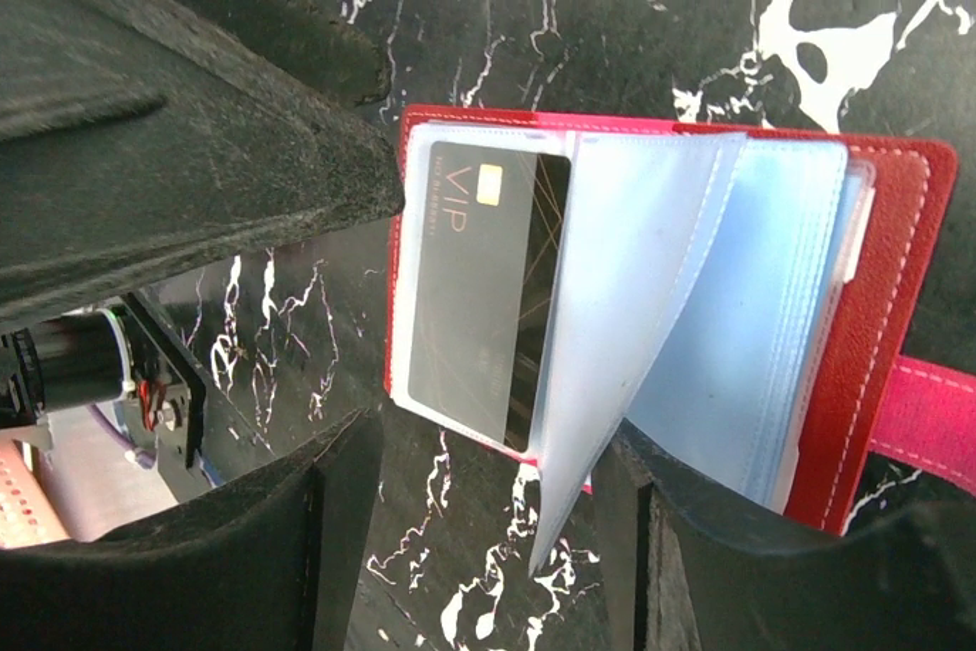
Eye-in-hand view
If the dark VIP credit card @ [497, 188] were picked up and set down at the red card holder @ [912, 162], it would have traveled across the image to the right.
Camera depth of the dark VIP credit card @ [497, 188] relative to the red card holder @ [912, 162]: farther.
